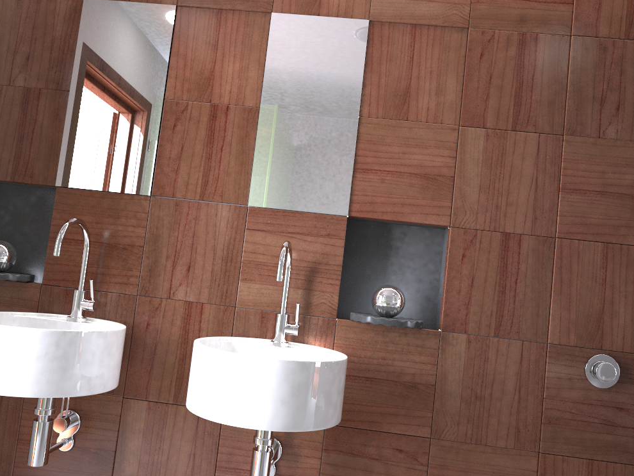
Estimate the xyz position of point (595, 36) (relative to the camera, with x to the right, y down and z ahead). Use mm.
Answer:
(864, -624, 1764)

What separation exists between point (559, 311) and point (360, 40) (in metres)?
1.04

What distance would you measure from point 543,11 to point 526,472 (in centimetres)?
140

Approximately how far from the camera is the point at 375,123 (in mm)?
1789

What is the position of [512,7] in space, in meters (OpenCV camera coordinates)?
(0.62, -0.73, 1.79)

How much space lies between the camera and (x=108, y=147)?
1832 mm

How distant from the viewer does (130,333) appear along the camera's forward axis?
1779 mm

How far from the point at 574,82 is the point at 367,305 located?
37.3 inches

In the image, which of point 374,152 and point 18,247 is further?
point 18,247

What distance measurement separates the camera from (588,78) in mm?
1752

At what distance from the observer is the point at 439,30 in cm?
180

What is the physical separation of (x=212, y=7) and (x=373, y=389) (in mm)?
1322

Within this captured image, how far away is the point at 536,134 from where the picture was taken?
175 cm

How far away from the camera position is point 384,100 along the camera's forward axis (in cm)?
179

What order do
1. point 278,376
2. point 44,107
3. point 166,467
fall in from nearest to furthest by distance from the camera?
1. point 278,376
2. point 166,467
3. point 44,107

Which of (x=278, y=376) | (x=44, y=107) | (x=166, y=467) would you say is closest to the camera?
(x=278, y=376)

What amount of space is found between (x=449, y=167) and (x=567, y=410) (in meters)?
0.80

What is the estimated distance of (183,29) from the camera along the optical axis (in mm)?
1855

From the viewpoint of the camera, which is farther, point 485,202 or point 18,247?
point 18,247

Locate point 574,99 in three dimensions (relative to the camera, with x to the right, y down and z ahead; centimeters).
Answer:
(79, -43, 175)

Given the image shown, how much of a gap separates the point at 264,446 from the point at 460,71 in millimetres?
1265

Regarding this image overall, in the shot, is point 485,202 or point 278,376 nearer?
point 278,376

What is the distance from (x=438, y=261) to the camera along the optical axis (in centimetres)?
185
